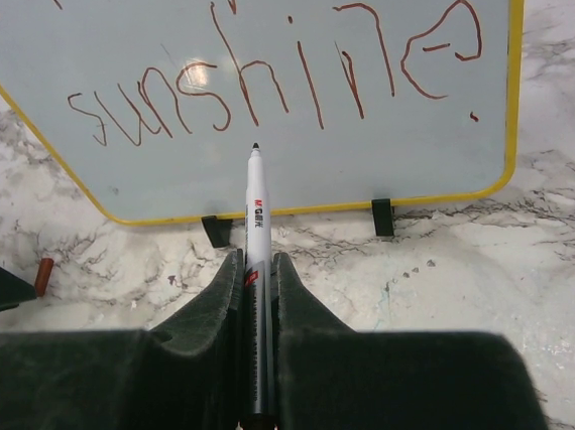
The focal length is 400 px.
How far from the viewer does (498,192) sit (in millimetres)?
284

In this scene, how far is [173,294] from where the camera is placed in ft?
1.17

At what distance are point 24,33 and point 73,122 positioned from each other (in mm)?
68

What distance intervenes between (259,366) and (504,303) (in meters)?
0.22

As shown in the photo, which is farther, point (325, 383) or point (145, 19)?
point (145, 19)

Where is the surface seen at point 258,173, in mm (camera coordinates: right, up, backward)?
(-13, 18, -174)

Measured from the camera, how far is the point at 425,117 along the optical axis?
0.23 m

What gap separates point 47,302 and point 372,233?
13.64 inches

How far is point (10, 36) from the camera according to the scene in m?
0.26

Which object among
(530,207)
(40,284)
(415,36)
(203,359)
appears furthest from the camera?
(40,284)

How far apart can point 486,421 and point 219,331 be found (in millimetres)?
54

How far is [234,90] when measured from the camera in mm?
249

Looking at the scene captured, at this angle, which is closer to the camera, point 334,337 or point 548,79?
point 334,337

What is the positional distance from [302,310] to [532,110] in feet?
0.96

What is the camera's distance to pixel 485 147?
239 mm

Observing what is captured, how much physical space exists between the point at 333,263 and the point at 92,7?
0.24 meters

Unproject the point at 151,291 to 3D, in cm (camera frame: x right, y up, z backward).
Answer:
(-12.7, -7.1, -36.7)

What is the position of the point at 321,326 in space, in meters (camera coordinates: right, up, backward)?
(0.007, -0.023, -0.081)

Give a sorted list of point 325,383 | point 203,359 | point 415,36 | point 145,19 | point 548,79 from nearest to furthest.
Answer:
1. point 325,383
2. point 203,359
3. point 415,36
4. point 145,19
5. point 548,79

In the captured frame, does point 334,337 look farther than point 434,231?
No

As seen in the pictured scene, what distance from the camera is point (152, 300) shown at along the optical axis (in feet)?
1.19

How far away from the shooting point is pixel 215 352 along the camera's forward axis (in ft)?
0.21

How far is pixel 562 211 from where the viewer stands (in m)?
0.26
